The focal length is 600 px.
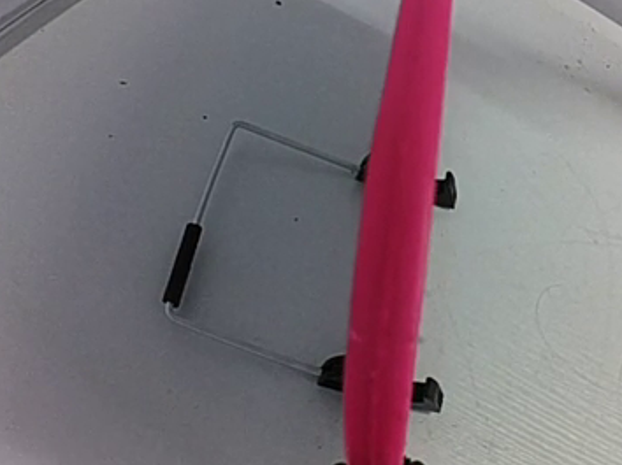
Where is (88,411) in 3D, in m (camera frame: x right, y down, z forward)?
(-0.126, 0.102, 0.314)

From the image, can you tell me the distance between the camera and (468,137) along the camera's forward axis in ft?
1.580

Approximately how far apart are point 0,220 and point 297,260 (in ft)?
0.655

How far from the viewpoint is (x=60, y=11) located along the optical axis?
47.0 cm

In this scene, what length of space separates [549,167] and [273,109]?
23.9 centimetres

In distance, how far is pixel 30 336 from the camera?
328 mm

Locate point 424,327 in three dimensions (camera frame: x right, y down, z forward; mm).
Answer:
(73, 62, 382)

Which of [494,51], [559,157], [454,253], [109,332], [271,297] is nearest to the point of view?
[109,332]

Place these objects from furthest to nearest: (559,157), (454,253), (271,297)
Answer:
(559,157), (454,253), (271,297)

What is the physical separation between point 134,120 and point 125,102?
0.019m

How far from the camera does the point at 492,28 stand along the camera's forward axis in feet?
1.880

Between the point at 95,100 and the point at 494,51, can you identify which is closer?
the point at 95,100

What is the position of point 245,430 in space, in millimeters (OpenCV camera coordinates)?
(-39, 112, 327)

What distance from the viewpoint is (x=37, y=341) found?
12.90 inches

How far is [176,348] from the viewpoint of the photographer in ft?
1.129

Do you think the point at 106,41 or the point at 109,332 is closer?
the point at 109,332

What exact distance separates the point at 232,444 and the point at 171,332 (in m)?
0.075

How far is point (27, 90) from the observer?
1.366ft

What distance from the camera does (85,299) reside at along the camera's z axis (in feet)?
1.138

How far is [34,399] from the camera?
31.0 cm

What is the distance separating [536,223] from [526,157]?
0.222 ft

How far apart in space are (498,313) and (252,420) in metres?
0.184

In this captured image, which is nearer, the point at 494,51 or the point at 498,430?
the point at 498,430
